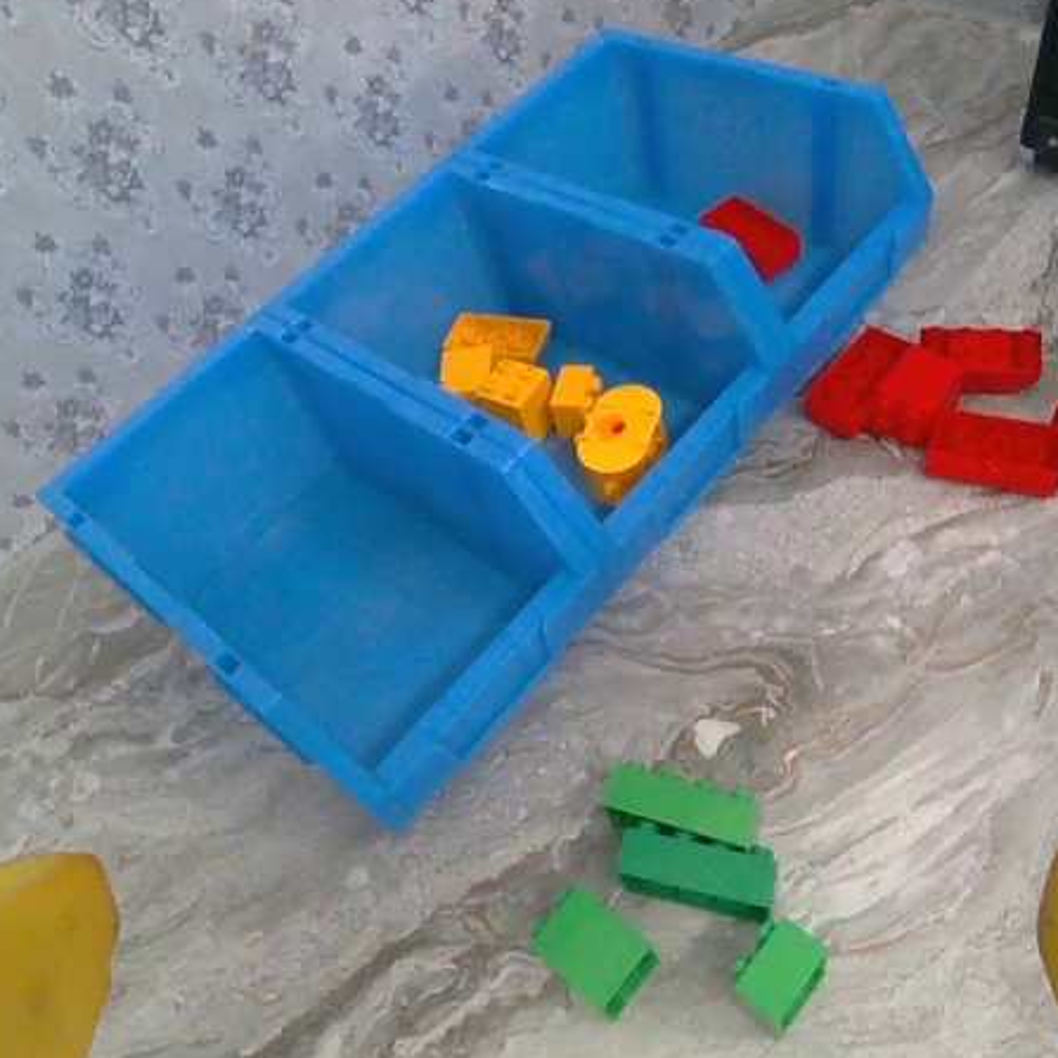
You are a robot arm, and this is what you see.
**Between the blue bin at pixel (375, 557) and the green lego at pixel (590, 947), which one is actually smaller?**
The green lego

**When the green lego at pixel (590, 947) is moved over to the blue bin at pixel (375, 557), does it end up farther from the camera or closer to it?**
Farther

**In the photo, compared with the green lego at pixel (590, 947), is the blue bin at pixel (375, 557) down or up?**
Up

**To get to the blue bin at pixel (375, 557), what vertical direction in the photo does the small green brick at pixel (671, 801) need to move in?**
Up

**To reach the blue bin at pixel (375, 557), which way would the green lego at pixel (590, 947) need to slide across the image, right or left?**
Left

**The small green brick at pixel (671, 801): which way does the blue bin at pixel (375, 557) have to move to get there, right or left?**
Right

